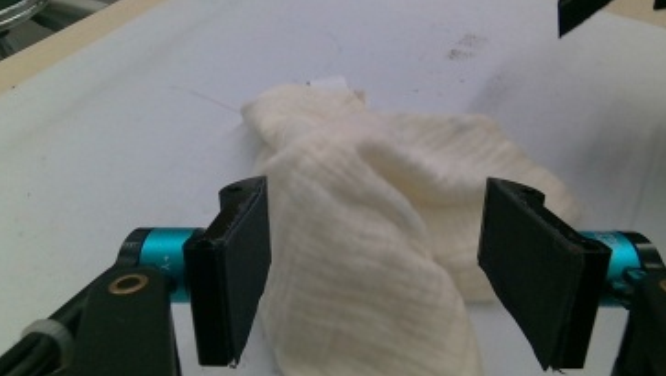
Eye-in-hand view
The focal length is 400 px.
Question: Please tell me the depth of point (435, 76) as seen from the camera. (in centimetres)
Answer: about 34.4 cm

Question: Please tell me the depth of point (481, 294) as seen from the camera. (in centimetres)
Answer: about 21.2 cm

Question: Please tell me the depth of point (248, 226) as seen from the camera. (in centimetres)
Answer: about 8.4 cm

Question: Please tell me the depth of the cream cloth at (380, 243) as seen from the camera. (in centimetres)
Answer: about 17.4 cm

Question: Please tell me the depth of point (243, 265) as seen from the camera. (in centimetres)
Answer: about 8.0 cm

